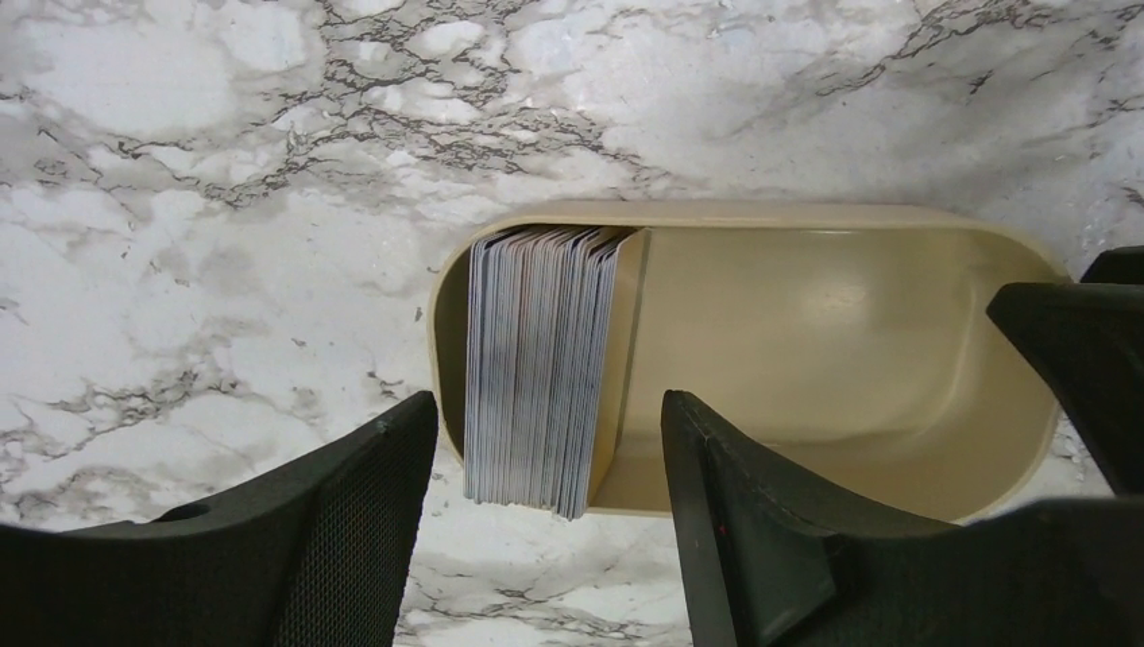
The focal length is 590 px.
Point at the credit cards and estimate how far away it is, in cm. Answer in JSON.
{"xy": [533, 371], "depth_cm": 16.7}
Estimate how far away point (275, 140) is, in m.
0.215
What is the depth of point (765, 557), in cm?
7.3
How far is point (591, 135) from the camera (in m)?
0.201
